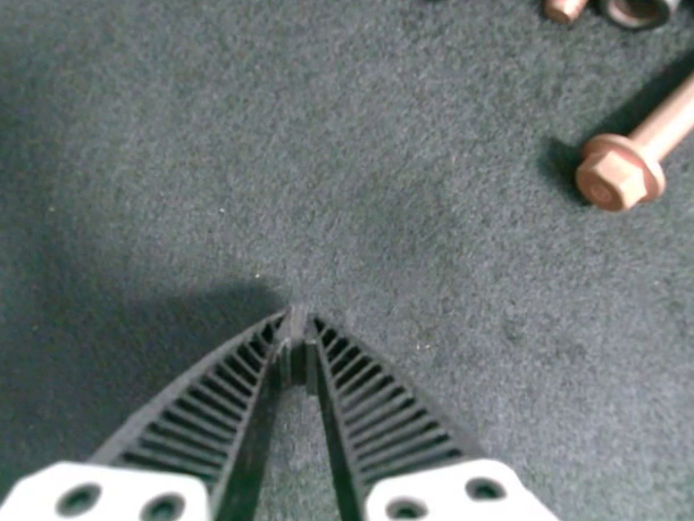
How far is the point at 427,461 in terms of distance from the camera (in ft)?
0.272

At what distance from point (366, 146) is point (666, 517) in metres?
0.121

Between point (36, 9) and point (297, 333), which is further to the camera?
point (36, 9)

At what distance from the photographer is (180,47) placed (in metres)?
0.146

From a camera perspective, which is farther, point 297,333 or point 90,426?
point 90,426

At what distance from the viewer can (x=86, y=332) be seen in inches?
5.63

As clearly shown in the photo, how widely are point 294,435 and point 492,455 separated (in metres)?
0.051

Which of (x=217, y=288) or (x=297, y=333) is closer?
(x=297, y=333)

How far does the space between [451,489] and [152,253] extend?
0.103m

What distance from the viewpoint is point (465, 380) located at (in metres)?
0.134

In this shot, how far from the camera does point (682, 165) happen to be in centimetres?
13.2

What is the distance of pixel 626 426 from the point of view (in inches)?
5.10

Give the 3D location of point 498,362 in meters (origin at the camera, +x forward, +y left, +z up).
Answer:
(0.133, -0.039, -0.026)

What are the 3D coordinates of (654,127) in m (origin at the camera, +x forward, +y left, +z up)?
(0.125, -0.075, 0.032)

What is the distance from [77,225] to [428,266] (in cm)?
9.9

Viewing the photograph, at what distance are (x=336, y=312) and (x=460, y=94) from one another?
67 millimetres

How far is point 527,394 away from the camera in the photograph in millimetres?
132

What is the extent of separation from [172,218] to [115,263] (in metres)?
0.020

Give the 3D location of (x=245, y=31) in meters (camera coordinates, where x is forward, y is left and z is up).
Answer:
(0.145, 0.028, 0.064)

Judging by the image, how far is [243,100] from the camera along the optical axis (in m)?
0.143

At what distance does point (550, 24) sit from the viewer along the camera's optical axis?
13.7 cm
